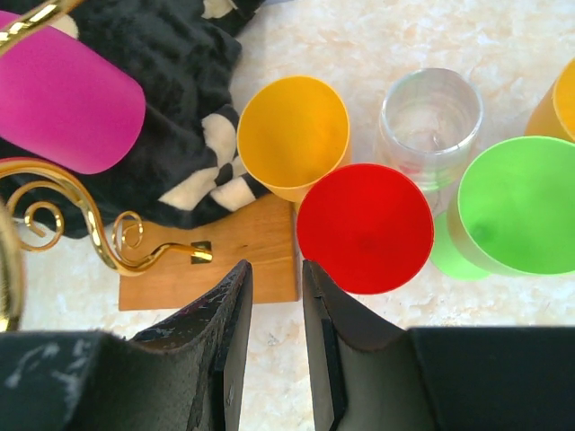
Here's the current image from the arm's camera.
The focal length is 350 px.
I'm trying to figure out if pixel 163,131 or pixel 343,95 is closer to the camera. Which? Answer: Pixel 163,131.
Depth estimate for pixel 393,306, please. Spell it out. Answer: Three hundred fifty-eight millimetres.
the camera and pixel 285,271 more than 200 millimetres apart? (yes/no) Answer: Yes.
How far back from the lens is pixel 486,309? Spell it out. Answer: Three hundred thirty-eight millimetres.
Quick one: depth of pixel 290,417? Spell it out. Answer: Three hundred fifty-eight millimetres.
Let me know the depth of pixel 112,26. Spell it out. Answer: Three hundred eighteen millimetres.
